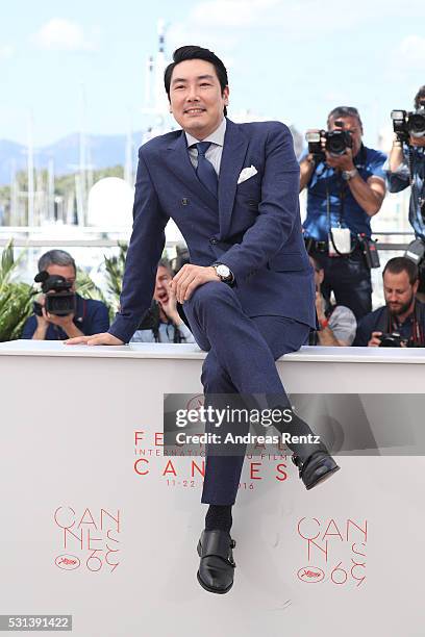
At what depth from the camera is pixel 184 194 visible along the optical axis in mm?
5519

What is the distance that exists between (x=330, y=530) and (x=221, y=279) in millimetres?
786

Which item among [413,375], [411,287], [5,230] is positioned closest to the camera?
[413,375]

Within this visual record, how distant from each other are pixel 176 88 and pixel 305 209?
4.07 m

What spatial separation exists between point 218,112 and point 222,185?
0.23 meters

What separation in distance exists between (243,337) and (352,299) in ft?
13.6

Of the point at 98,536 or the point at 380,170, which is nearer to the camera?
the point at 98,536

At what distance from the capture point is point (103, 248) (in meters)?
10.9

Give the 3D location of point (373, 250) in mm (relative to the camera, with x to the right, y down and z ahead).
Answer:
(761, -322, 9089)

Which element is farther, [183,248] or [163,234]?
[183,248]

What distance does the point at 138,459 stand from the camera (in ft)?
17.6

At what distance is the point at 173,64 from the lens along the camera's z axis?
550 cm

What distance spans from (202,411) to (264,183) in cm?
67

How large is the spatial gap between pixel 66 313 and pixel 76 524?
266cm

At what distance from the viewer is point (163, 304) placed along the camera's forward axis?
8796mm

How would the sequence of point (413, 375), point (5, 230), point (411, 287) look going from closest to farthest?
point (413, 375) → point (411, 287) → point (5, 230)

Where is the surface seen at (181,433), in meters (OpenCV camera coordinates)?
(-0.08, 0.32, 5.32)

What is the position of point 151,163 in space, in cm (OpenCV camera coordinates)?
(-18, -45, 561)

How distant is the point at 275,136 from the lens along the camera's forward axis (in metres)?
5.46

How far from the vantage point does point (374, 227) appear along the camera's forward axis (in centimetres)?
1136

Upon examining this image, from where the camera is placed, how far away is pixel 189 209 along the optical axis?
552 centimetres

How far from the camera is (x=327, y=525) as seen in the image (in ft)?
17.4

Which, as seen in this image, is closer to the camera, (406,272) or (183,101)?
(183,101)
